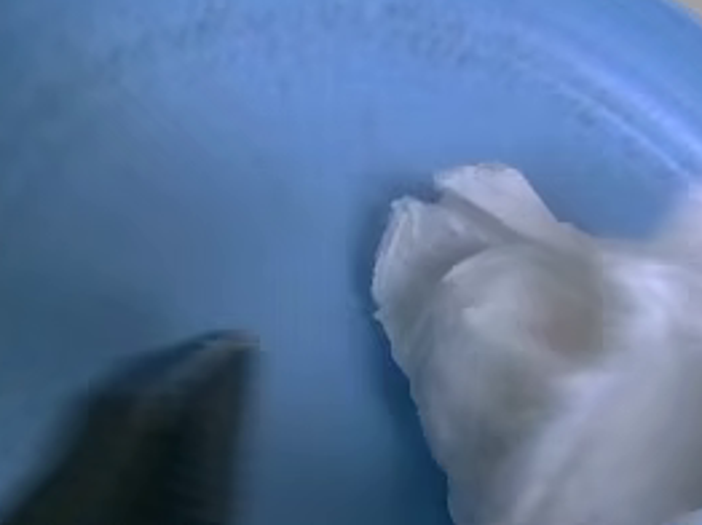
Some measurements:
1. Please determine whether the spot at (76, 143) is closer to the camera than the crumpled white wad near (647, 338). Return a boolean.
false
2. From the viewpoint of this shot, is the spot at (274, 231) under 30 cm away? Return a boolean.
true
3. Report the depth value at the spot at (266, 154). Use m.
0.173
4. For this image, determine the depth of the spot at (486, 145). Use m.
0.204
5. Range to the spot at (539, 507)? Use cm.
11.5
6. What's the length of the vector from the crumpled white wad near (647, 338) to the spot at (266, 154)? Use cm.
8.0
